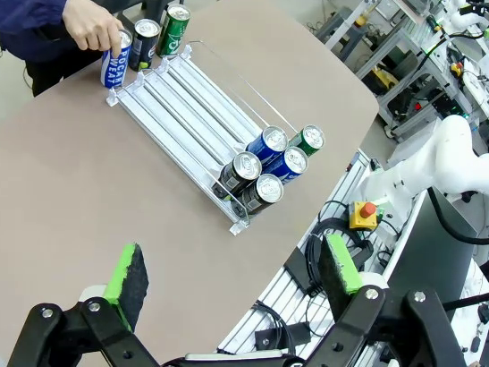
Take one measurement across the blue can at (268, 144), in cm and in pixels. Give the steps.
Physical size ≈ 4.7 cm
Edge pixels: (260, 135), (278, 154)
Size in pixels = √((278 − 260)² + (154 − 135)²) = 26 px
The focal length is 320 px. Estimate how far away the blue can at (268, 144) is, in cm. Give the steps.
Distance = focal length × physical size ÷ size in pixels = 320 × 4.7 ÷ 26 = 57.8 cm
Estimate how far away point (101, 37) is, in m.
0.519
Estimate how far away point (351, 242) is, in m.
0.873
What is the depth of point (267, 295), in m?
0.739
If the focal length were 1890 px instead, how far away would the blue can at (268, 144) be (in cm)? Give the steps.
Distance = focal length × physical size ÷ size in pixels = 1890 × 4.7 ÷ 26 = 341.7 cm
